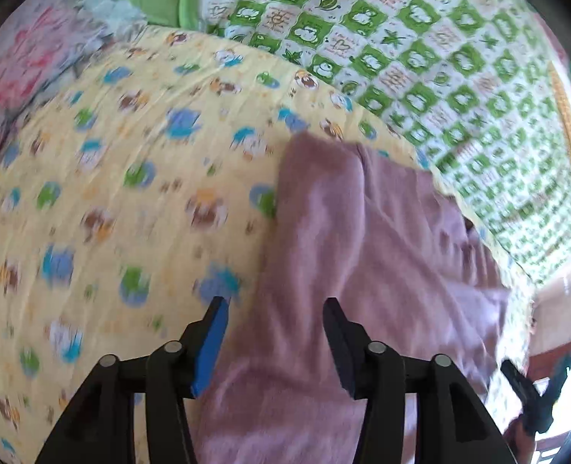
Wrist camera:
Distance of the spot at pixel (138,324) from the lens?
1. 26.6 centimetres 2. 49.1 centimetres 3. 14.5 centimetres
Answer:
3. 14.5 centimetres
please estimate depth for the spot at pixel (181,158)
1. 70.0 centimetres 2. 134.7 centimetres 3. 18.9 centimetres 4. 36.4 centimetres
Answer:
3. 18.9 centimetres
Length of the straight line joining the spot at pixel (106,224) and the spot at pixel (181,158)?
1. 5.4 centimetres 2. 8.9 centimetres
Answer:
2. 8.9 centimetres
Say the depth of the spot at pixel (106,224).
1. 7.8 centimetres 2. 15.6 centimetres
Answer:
2. 15.6 centimetres
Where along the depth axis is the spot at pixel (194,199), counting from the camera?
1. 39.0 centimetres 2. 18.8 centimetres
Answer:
2. 18.8 centimetres
